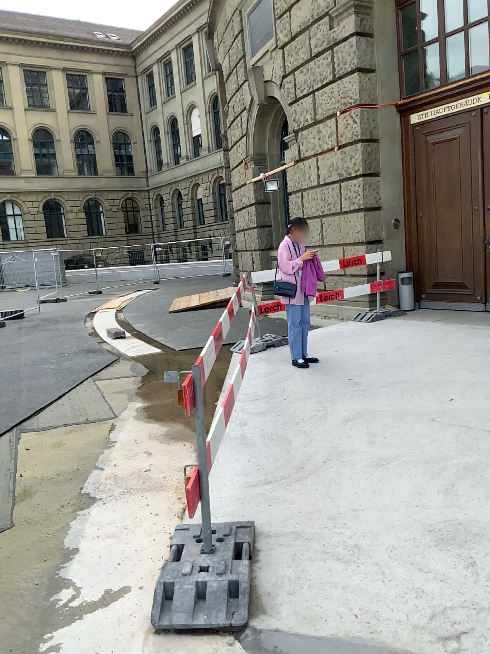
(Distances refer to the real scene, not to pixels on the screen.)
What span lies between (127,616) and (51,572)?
616 mm

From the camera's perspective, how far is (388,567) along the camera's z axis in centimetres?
246

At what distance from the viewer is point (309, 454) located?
3.72 metres

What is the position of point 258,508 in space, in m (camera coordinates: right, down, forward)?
(0.07, 1.04, 3.08)

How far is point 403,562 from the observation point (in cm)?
249

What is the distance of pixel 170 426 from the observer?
16.0ft

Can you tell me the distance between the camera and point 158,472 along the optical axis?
3.87 m

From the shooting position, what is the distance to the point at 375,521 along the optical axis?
2844 mm

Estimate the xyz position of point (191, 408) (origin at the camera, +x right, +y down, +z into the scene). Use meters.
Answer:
(-0.25, 0.38, 2.45)

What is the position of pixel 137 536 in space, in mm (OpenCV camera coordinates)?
(-598, 1167, 3002)

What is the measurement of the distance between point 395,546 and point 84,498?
1.97 meters

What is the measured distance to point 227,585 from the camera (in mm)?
2287

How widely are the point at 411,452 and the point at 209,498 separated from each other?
1.41 metres

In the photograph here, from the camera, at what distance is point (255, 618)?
2.22 metres

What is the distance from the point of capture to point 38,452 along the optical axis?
4645 millimetres
